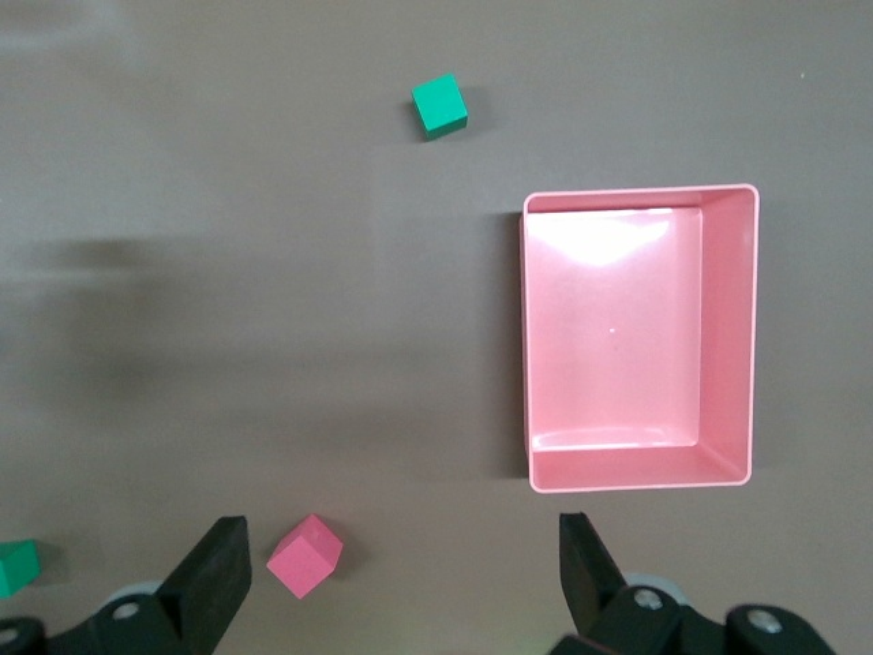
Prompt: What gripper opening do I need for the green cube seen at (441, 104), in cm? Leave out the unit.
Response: 5.2

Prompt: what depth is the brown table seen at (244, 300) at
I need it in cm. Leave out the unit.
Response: 65.6

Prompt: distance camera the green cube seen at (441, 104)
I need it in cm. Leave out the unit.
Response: 57.8

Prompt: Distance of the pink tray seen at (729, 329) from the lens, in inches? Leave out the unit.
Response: 23.5

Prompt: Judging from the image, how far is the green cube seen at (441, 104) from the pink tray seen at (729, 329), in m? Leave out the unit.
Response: 0.411

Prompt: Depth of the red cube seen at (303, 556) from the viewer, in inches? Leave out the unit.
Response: 24.7

